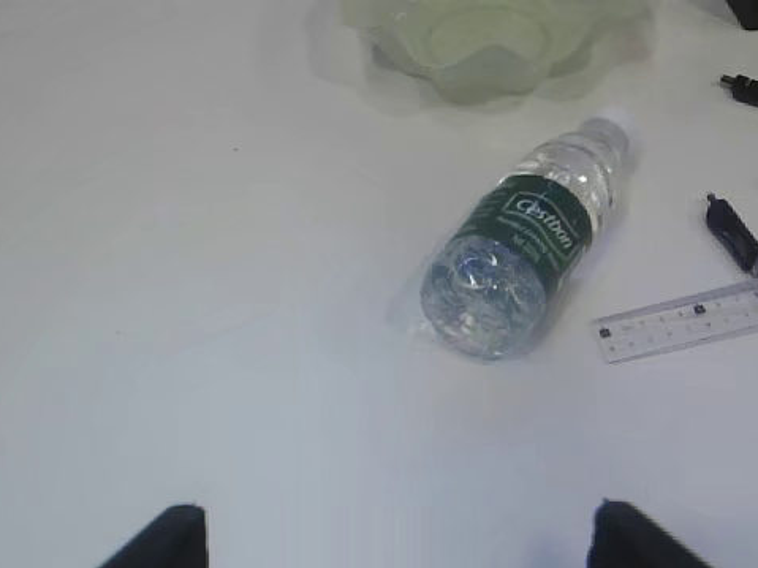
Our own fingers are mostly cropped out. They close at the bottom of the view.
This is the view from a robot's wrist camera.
Q: How far would my fingertips travel in a straight line to get to the black pen at [723, 222] (mm)? Format: JSON
A: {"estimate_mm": 392}
Q: Is the bottle at [492, 284] positioned less than 500 mm from the arm's fingertips? Format: JSON
A: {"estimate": true}
